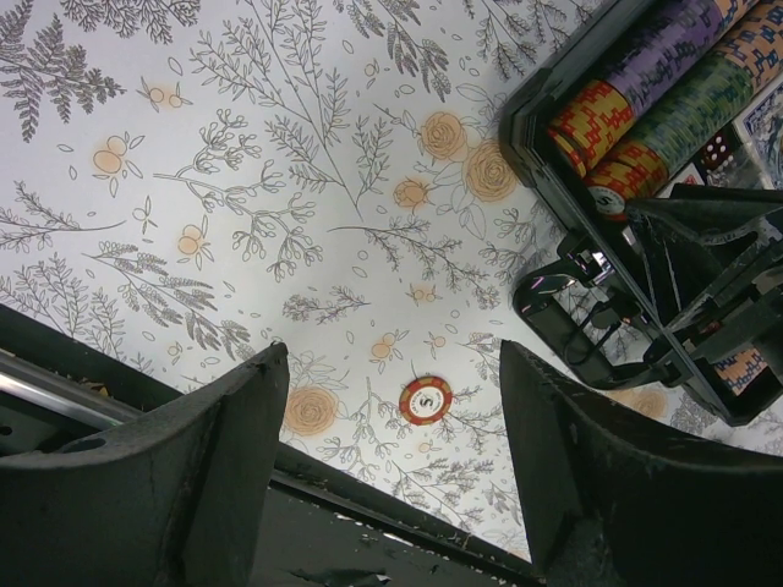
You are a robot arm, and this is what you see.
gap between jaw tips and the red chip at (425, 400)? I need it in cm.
21.0
